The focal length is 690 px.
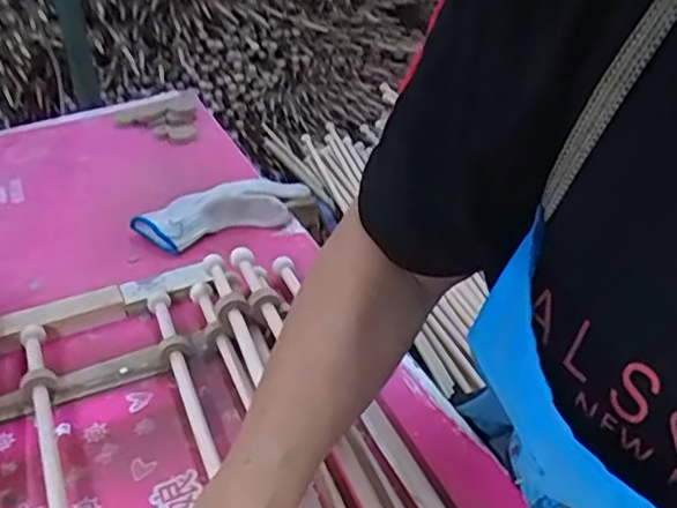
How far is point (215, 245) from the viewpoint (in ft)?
2.234

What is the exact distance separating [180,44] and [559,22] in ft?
4.769

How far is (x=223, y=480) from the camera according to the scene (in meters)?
0.360

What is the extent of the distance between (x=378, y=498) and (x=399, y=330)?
0.347ft

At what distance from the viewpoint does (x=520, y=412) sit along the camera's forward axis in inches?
10.18

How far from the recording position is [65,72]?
1.578m

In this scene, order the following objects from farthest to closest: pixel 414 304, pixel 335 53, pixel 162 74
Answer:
pixel 335 53
pixel 162 74
pixel 414 304

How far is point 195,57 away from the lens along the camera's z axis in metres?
1.604

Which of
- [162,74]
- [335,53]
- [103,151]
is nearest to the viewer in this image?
[103,151]

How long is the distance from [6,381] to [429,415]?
1.145 ft

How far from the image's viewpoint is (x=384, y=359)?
0.420 m

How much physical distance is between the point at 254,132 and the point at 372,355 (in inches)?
55.01

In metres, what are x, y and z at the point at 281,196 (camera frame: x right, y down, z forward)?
(-0.059, -0.059, 0.712)

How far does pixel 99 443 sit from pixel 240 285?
0.608 ft

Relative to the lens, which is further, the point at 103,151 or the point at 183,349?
the point at 103,151

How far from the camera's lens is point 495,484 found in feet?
1.424

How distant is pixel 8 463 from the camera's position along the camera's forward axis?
47.3 cm

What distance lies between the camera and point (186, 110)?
3.078ft

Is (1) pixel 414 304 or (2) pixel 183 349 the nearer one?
(1) pixel 414 304

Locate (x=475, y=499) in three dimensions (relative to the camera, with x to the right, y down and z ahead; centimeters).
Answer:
(8.4, 15.1, 42.7)

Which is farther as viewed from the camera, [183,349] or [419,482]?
[183,349]

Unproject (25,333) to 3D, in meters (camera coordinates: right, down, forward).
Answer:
(-0.246, 0.062, 0.547)

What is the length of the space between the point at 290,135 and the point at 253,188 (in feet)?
3.539
